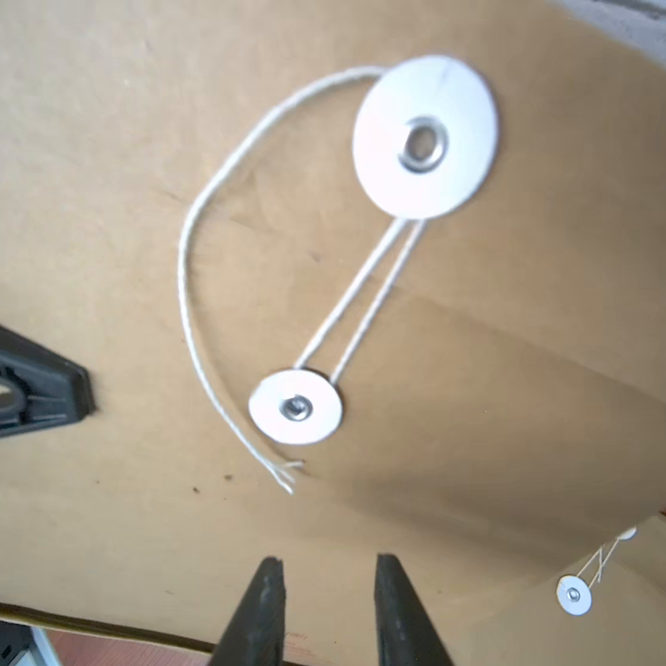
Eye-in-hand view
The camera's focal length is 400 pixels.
Along the tool axis, the small disc at (295, 402) sits beyond the tool tip by 2.3 cm.
For the jaws to point directly at the small disc at (295, 402), the camera frame direction is up.
